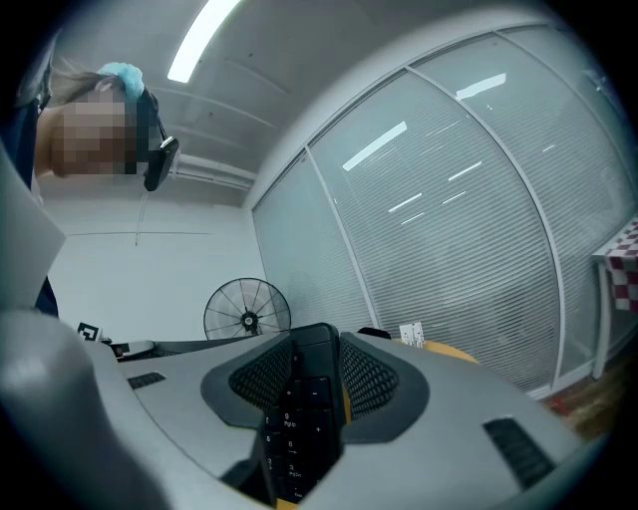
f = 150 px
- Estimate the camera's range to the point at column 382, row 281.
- It's 83.6 cm away.
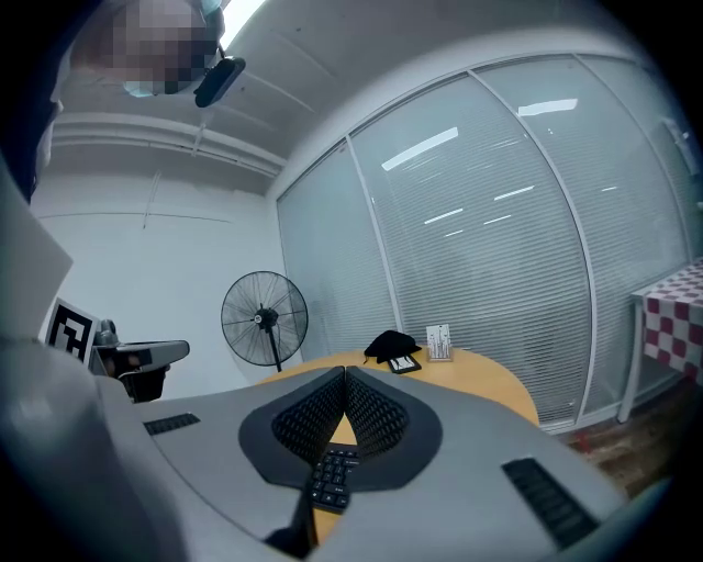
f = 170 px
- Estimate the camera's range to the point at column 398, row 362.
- It's 62.5 cm away.
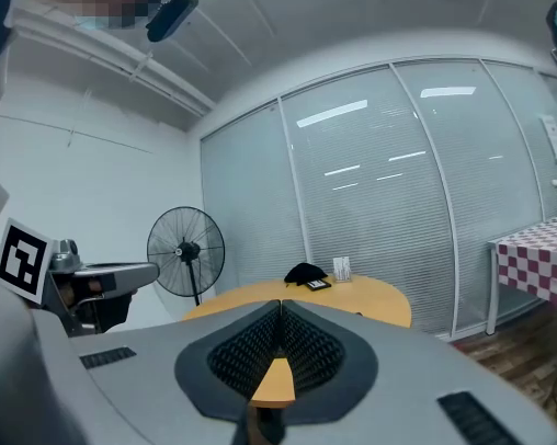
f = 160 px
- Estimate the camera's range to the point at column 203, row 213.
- It's 140.7 cm away.
